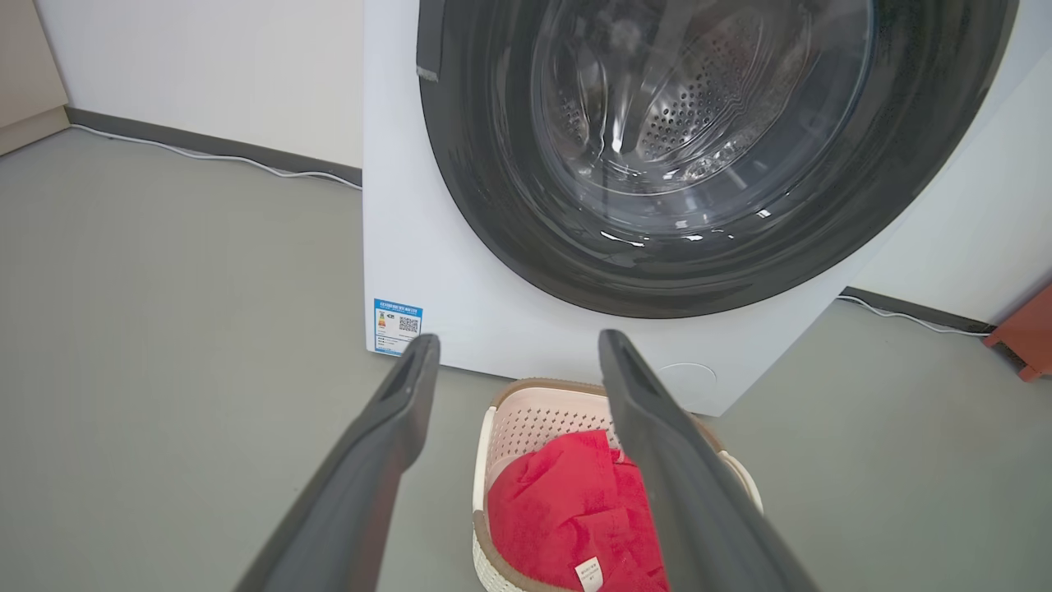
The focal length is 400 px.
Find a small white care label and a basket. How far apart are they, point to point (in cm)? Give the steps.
Small white care label: at (396, 319), depth ≈ 56.7 cm
Basket: at (542, 409), depth ≈ 49.8 cm
Difference in the image plane ≈ 22.9 cm
Depth difference = 56.7 - 49.8 = 6.9 cm
Distance = √(difference in the image plane² + depth difference²) = √(22.9² + 6.9²) = 23.9 cm
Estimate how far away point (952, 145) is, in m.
0.335
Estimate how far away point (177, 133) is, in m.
0.992
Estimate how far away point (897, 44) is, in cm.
31.3
